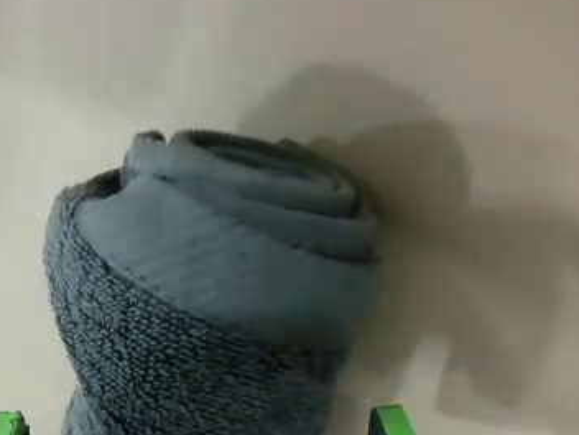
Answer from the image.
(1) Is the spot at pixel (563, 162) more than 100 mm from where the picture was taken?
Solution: yes
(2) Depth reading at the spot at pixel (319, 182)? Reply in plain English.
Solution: It's 145 mm away.
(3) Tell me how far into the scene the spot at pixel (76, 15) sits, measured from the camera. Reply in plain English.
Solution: The depth is 227 mm.
